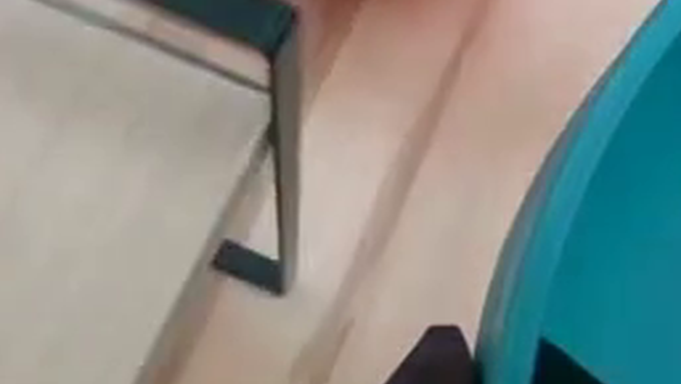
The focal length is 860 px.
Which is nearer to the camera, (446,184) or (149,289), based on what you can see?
(149,289)

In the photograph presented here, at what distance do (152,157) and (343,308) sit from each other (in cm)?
15.2

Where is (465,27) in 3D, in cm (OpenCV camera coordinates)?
(5.0, -6.5, 34.4)

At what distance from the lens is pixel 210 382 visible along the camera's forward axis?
292 mm

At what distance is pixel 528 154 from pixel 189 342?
14.3 cm

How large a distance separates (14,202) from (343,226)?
0.17 metres

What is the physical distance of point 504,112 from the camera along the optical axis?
1.085 ft

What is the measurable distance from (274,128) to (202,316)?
0.488 ft

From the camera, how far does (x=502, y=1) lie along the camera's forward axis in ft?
1.14

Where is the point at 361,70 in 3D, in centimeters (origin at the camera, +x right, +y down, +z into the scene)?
(0.9, -4.7, 33.6)

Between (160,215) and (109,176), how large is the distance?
0.01 metres

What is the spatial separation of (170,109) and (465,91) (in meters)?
0.19

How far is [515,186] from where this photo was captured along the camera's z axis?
1.050 feet

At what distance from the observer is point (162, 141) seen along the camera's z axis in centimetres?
16.3

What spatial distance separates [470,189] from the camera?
319 millimetres

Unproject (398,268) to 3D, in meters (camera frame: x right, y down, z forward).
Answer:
(0.021, 0.028, 0.308)

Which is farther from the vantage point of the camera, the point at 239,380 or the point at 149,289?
the point at 239,380

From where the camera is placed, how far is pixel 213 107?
0.17 metres

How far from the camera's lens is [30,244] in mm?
155

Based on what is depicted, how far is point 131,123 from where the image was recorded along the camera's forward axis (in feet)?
0.54
